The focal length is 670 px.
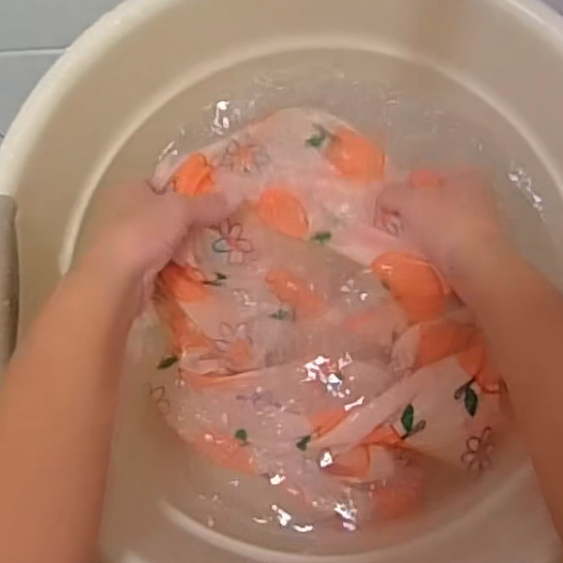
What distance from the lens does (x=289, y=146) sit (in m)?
0.51

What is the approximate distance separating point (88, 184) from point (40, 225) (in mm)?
49

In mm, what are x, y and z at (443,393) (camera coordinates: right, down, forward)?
(110, 76, 457)

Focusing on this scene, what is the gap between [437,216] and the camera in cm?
41.8

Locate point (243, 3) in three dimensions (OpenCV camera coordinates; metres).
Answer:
(-0.026, -0.188, 0.456)

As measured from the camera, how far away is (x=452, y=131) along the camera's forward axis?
1.696 feet

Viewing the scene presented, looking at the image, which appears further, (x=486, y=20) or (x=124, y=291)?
(x=486, y=20)

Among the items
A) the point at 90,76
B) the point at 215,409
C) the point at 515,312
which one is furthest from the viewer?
the point at 215,409

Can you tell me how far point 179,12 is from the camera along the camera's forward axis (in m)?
0.44

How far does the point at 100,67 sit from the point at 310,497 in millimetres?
325

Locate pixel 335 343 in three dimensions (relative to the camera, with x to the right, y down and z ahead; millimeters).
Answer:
(40, 45, 491)

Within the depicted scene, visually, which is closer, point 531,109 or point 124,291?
point 124,291

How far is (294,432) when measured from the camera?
475 millimetres

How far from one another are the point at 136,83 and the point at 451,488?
35.3 cm

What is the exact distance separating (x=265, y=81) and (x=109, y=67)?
0.427 feet

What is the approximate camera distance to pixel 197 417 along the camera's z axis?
49.5 cm

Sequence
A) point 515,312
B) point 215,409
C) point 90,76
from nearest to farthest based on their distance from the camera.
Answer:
point 515,312 < point 90,76 < point 215,409

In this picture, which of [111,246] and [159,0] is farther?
[159,0]

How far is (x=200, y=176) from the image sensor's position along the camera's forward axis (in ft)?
1.54

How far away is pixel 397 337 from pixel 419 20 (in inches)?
8.63

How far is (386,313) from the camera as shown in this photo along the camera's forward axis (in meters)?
0.49

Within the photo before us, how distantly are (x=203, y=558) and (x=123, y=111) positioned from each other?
29.4 cm

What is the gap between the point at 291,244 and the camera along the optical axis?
49.3cm
